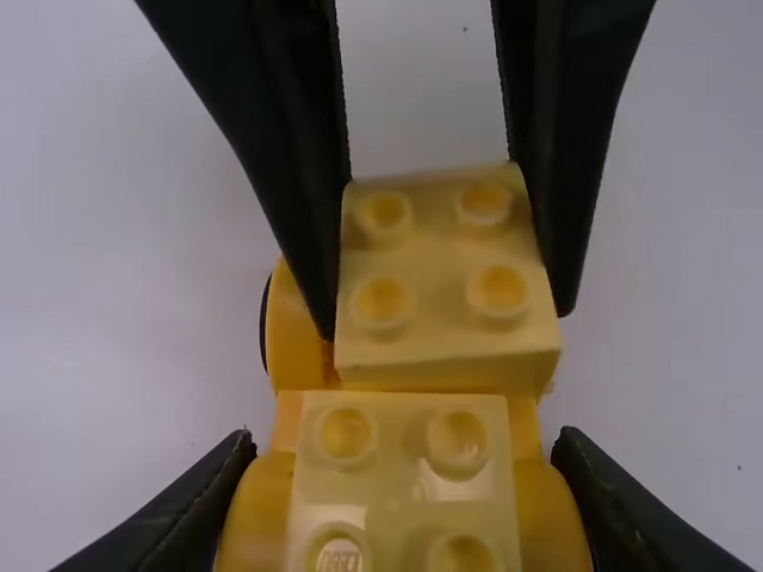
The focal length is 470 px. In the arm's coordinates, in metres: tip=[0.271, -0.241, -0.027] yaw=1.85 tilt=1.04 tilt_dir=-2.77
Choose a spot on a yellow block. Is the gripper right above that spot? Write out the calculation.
Yellow block: at (442, 254)
Spot straight below the gripper: (394, 459)
Gap right in the picture: about 0.014 m
Gap up in the picture: about 0.022 m
Picture right, in the arm's axes = (cos(yaw), sin(yaw)) = (cos(1.85), sin(1.85)) = (-0.276, 0.961)
Picture up, in the arm's axes = (-sin(yaw), cos(yaw)) = (-0.961, -0.276)
Move = gap right * picture right + gap up * picture up = 0.014 * (-0.276, 0.961) + 0.022 * (-0.961, -0.276) = (-0.025, 0.007) m
Target = tip + move = (0.271, -0.241) + (-0.025, 0.007) = (0.246, -0.234) m
Length of the move = sqrt((-0.025)^2 + 0.007^2) = 0.026 m
Lined up (within 0.02 m)? 0.026 >= 0.02, so no
